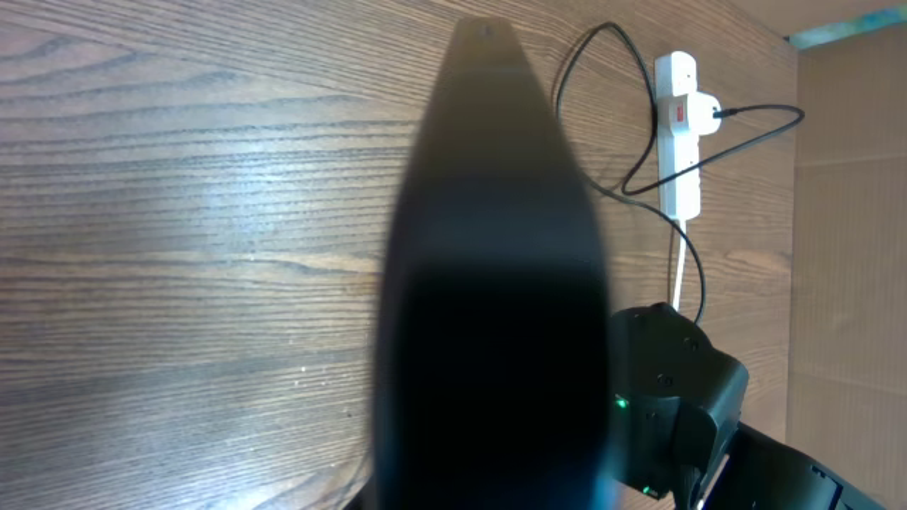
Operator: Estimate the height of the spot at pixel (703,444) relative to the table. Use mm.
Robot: 224 mm.
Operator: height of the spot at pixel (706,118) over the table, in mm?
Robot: 55 mm.
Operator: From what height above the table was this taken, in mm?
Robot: 334 mm.
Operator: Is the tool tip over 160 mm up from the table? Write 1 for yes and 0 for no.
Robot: 1.
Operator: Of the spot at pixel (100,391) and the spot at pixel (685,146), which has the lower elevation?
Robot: The spot at pixel (100,391).
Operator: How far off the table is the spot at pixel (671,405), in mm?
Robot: 217 mm.
